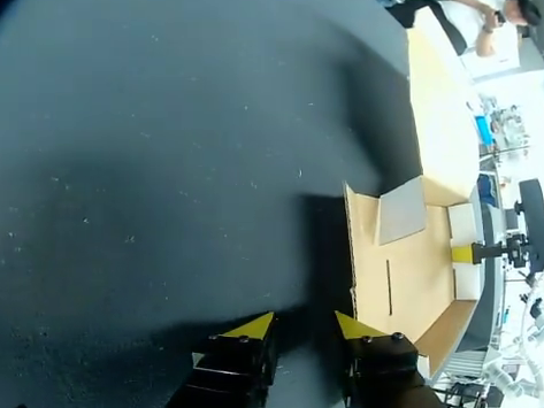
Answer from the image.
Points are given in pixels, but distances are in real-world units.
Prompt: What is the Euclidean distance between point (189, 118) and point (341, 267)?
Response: 114 millimeters

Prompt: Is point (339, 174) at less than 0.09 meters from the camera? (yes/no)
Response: no

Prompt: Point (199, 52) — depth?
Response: 109 millimeters

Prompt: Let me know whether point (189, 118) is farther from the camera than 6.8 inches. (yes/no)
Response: no

